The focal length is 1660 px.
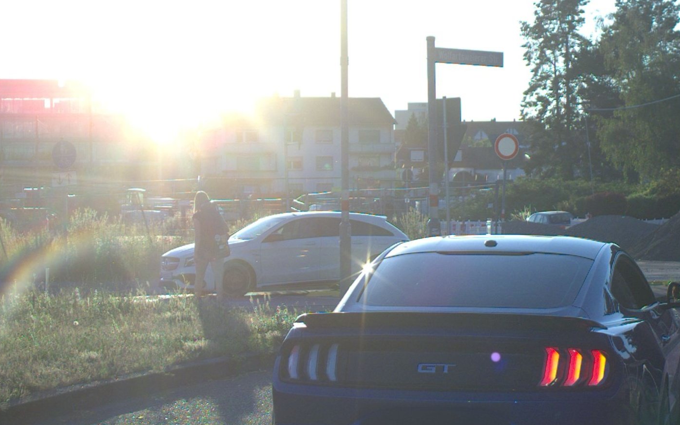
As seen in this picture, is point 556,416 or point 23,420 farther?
point 23,420

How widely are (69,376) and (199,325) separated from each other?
5279mm

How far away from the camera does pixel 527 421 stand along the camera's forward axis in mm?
7015

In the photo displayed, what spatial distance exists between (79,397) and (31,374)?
133 cm

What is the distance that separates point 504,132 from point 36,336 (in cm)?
2106

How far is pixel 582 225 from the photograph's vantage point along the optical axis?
7200 cm

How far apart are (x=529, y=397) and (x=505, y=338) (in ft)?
1.22

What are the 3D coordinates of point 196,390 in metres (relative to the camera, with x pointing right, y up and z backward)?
(-1.20, -1.48, -13.90)

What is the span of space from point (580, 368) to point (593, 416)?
0.69ft

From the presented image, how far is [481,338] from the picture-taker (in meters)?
7.45

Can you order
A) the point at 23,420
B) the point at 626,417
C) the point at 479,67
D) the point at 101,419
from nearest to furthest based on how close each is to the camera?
the point at 626,417 < the point at 23,420 < the point at 101,419 < the point at 479,67

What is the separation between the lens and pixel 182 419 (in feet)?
41.2

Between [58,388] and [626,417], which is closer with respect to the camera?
[626,417]

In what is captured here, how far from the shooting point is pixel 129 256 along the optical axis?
34.1m

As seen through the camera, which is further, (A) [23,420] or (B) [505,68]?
(B) [505,68]

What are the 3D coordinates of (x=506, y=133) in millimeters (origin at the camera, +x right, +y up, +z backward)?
(3751, 1760, -37222)

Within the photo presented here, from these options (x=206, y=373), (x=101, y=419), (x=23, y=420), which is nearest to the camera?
(x=23, y=420)

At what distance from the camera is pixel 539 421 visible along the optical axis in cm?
698

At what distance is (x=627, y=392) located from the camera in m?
7.21

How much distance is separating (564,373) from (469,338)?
634 mm

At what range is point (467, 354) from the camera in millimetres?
7032

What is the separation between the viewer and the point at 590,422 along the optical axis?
23.2 feet

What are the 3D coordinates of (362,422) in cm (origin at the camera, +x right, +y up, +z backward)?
(9, -89, -704)
